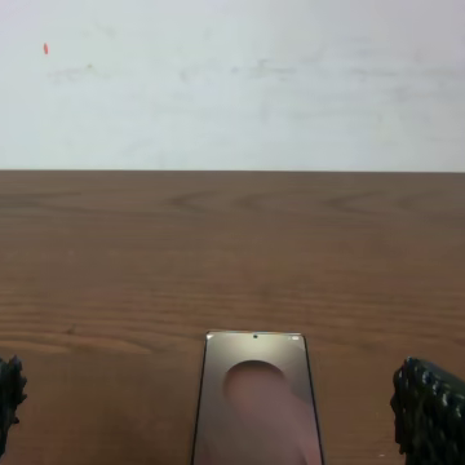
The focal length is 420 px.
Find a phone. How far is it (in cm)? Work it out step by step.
Location: (258, 425)
Edges: (199, 397), (314, 397)
Span in the image = 314 - 199 = 115 px
Actual span: about 7.6 cm
Distance = focal length * actual span / span in the image = 420 * 7.6 / 115 = 27.8 cm
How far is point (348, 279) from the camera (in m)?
0.396
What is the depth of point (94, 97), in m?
0.558
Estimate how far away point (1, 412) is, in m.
0.095
